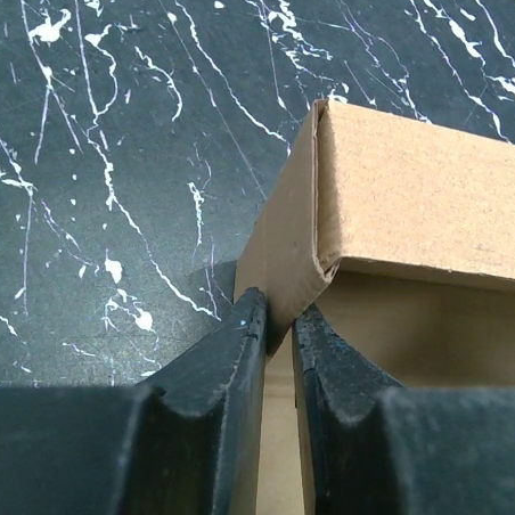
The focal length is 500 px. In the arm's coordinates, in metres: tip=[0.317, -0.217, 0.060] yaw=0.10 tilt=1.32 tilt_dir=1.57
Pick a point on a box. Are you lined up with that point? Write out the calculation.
Box: at (471, 247)
Where the gripper would land, going straight down: (278, 304)
Gap right in the picture ≈ 0.030 m
Gap up in the picture ≈ 0.003 m
Picture right, in the arm's axes = (cos(yaw), sin(yaw)) = (cos(0.10), sin(0.10)) = (0.995, 0.100)
Picture up, in the arm's axes = (-sin(yaw), cos(yaw)) = (-0.100, 0.995)
Move = gap right × picture right + gap up × picture up = 0.030 × (0.995, 0.100) + 0.003 × (-0.100, 0.995) = (0.030, 0.006) m
Target = tip + move = (0.317, -0.217) + (0.030, 0.006) = (0.347, -0.211) m
Distance to move = √(0.030² + 0.006²) = 0.031 m
Lined up (within 0.02 m)? 0.031 ≥ 0.02, so no
